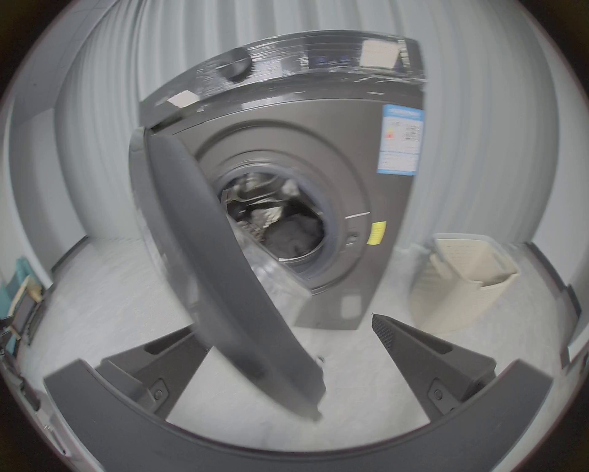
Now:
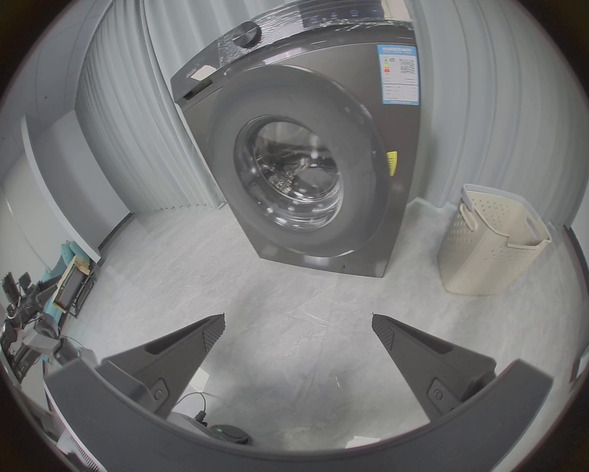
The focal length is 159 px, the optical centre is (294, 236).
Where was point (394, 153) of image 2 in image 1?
[383, 223]
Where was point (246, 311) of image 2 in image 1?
[214, 373]
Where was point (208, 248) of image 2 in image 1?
[166, 294]
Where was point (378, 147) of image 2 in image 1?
[367, 216]
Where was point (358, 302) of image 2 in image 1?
[335, 358]
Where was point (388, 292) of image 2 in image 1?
[365, 342]
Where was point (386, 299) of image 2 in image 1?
[363, 350]
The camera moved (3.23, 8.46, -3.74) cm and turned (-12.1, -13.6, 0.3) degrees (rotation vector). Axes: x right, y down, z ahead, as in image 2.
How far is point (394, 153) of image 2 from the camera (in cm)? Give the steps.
In image 1: (383, 223)
Lens distortion: too large to triangulate
Depth ≈ 27.0 cm
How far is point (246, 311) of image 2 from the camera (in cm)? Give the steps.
In image 1: (214, 373)
Lens distortion: too large to triangulate
Depth ≈ 63.9 cm
